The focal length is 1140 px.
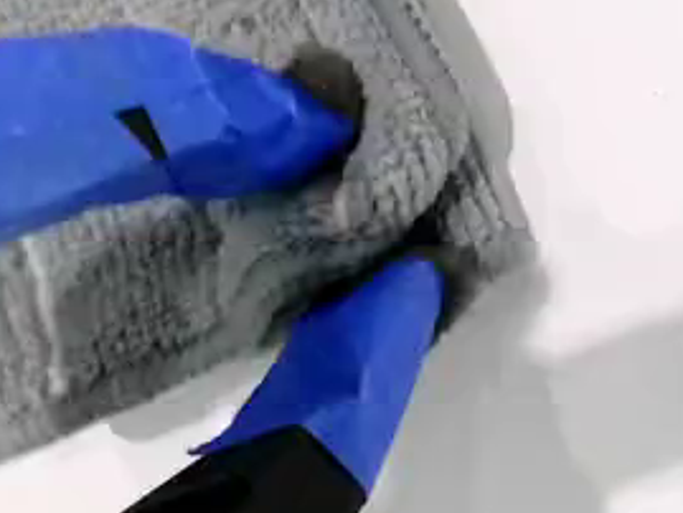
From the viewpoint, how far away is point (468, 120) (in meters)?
0.15

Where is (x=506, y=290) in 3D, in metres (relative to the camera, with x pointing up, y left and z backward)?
(-0.005, -0.023, -0.163)

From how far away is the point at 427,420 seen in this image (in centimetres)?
17.8

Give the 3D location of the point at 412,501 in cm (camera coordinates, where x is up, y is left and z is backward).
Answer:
(-3.8, -1.1, -18.5)

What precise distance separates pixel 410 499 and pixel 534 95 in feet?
0.23

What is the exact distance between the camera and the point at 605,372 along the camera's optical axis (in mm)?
160

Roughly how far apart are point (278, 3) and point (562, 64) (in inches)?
1.60

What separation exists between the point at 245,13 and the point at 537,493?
8.2 centimetres

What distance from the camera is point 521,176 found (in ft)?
0.51

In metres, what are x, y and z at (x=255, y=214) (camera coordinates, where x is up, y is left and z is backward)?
(0.006, 0.011, -0.157)

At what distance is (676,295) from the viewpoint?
150 mm

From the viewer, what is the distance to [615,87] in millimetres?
144

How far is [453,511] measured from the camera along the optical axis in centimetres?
18.1

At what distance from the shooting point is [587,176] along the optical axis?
0.495ft

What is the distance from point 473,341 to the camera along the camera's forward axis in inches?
6.63
